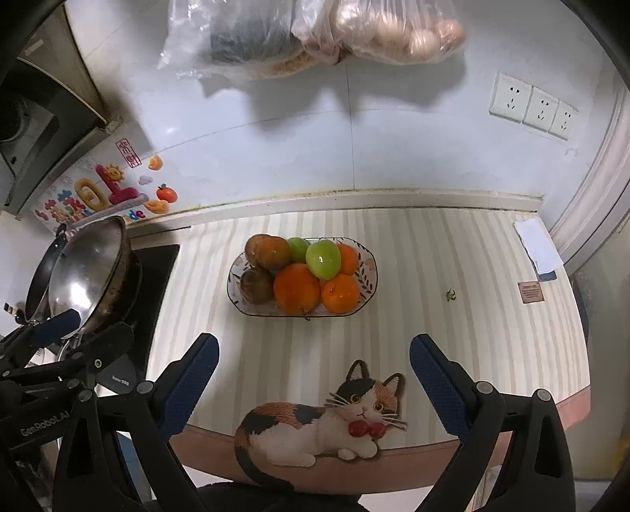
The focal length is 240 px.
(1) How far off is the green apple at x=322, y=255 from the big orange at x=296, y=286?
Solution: 6.3 centimetres
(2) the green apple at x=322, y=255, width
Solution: 5.3 centimetres
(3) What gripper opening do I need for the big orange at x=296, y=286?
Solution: 7.2 centimetres
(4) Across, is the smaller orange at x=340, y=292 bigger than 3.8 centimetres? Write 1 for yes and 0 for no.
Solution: 1
